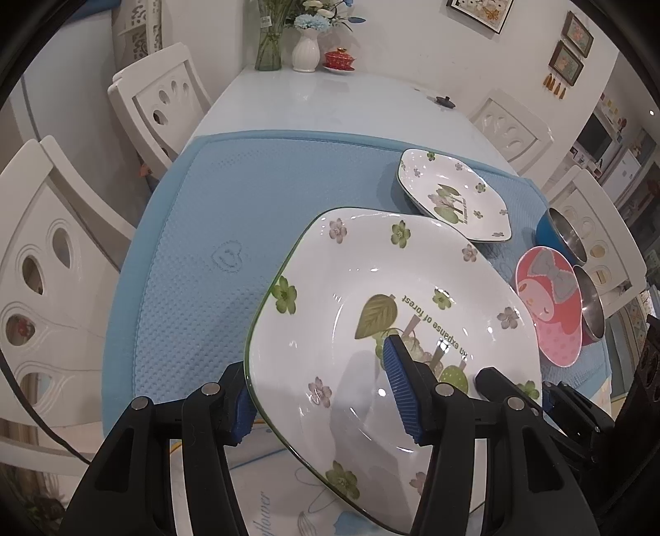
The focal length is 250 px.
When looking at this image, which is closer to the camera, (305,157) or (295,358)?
(295,358)

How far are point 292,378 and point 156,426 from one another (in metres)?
0.06

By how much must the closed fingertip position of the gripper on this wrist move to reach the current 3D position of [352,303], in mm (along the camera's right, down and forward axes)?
(14, -19, 10)

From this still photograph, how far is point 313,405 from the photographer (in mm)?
99

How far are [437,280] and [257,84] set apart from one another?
68.7 cm

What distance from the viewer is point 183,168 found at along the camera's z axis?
27.6cm

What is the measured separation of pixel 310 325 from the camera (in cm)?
11.7

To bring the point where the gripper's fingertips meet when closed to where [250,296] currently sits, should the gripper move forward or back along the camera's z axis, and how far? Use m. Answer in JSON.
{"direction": "forward", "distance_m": 0.081}

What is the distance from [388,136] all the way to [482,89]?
71.4 centimetres

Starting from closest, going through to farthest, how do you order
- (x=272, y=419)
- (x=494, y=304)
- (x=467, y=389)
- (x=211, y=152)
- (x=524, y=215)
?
(x=272, y=419), (x=467, y=389), (x=494, y=304), (x=211, y=152), (x=524, y=215)

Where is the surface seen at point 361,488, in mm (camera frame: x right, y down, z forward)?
(14, 88, 76)

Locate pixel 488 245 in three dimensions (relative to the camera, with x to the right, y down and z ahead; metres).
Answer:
(0.220, -0.040, 0.295)

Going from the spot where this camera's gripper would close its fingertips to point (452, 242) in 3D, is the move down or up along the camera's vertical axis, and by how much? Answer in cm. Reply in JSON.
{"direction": "up", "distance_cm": 5.9}

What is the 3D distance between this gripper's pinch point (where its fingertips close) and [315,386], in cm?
3.0

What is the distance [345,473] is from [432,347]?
9.2cm

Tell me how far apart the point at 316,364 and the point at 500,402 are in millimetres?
113

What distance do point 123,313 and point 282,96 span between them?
560 mm

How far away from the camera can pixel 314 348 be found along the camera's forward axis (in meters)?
0.12

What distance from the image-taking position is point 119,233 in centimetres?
27.5

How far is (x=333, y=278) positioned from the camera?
0.449 feet

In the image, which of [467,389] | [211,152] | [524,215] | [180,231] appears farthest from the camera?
[524,215]

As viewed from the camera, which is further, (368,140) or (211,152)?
(368,140)

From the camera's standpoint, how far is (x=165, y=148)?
1.226 feet

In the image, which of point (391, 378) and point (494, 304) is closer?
point (391, 378)

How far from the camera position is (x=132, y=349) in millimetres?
160

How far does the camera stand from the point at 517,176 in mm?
445

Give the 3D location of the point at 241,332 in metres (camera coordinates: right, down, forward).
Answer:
(-0.070, 0.047, 0.194)
